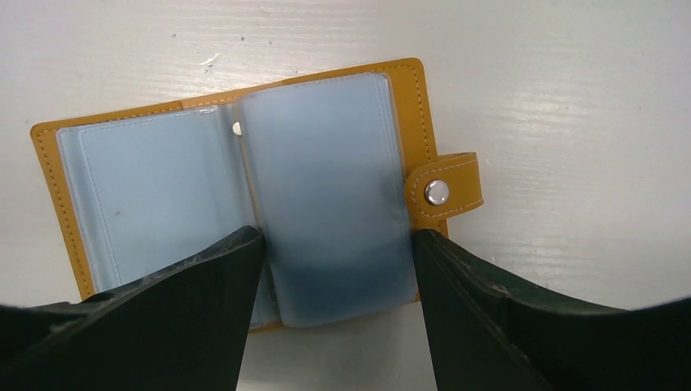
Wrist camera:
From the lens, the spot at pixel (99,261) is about 149mm away.
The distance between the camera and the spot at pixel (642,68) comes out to 153mm.
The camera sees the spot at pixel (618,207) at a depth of 157mm.
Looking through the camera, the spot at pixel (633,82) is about 153mm away.
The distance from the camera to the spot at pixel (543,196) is 156mm.
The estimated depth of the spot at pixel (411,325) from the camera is 159mm.
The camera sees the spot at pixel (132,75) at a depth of 146mm.
